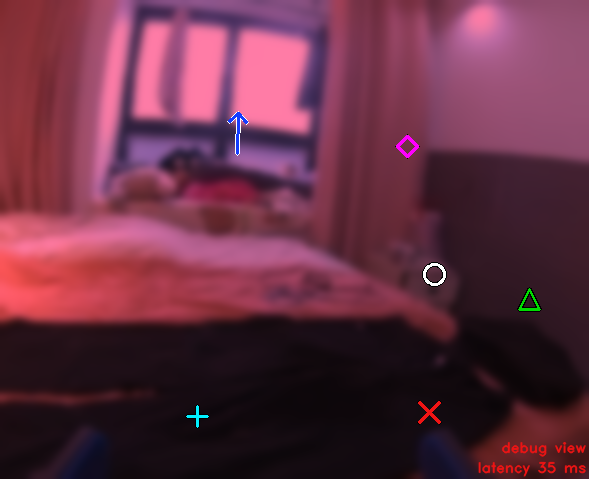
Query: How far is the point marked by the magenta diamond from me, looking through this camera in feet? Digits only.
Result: 6.8
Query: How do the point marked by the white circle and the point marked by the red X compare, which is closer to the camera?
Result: point marked by the red X
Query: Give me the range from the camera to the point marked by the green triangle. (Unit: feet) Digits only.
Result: 5.0
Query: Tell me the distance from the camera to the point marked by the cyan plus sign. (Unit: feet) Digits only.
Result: 1.4
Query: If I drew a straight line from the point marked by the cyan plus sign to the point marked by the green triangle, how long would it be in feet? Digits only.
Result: 5.5
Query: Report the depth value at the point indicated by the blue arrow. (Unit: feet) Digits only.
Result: 8.9
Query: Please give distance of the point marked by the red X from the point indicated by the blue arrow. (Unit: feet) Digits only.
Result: 8.6
